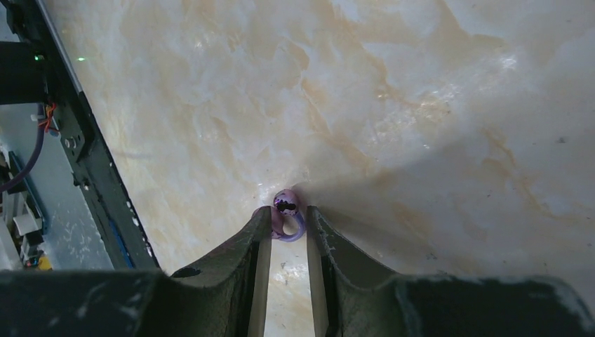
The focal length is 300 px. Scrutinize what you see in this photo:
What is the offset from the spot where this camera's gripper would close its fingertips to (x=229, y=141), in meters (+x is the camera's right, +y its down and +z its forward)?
(-0.036, -0.038, 0.030)

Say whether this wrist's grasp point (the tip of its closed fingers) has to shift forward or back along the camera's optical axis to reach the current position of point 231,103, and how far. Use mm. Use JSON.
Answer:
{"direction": "forward", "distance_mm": 20}

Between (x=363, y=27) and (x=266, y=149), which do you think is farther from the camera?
(x=266, y=149)

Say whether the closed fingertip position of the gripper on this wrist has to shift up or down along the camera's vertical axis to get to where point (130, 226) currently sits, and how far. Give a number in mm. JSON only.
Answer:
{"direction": "down", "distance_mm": 38}

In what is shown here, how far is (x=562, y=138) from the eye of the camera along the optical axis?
0.085 m

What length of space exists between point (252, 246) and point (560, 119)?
0.096m

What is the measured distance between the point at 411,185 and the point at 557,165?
0.144 feet

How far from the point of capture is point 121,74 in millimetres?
245

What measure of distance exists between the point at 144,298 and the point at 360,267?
55 millimetres

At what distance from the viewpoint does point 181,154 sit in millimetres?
218

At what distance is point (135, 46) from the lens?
0.220 m

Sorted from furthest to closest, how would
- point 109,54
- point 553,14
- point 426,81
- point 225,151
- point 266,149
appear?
1. point 109,54
2. point 225,151
3. point 266,149
4. point 426,81
5. point 553,14

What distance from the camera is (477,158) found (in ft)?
0.328

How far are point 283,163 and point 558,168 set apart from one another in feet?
0.355

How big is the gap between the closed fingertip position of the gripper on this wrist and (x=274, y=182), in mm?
22

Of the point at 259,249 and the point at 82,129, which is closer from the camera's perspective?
the point at 259,249

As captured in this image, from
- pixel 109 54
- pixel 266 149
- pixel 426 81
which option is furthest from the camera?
pixel 109 54

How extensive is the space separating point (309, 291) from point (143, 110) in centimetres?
18.4

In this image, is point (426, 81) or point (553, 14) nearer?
point (553, 14)

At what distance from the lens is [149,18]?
0.654 ft

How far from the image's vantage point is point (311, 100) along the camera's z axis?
13.6 cm

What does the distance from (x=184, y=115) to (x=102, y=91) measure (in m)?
0.135

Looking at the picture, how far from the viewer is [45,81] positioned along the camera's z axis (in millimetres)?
316

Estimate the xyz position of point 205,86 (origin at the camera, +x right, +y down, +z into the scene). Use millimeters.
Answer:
(-55, -50, 180)

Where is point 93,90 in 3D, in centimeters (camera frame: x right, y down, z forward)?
(-19.7, -7.7, 29.0)

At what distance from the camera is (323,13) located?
0.397ft

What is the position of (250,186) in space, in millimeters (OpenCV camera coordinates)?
(-28, 9, 178)
